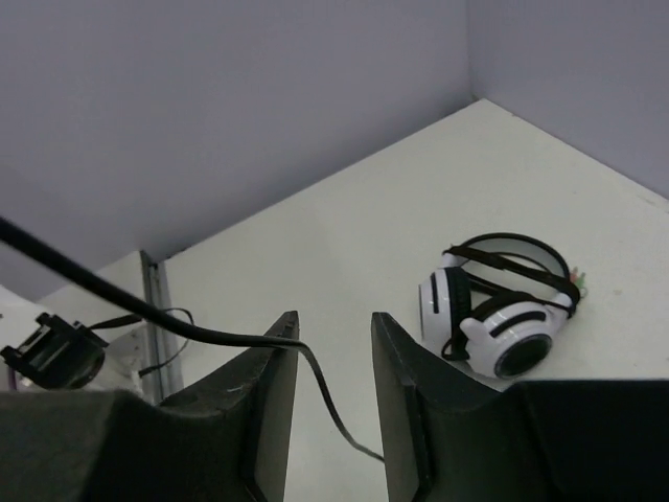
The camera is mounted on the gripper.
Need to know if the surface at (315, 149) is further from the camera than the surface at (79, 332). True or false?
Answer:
True
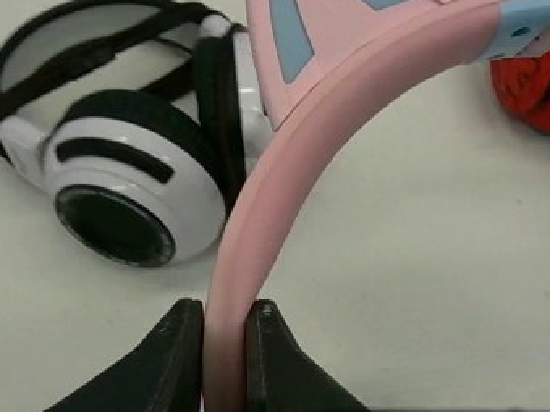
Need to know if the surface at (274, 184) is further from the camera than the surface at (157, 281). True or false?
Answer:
False
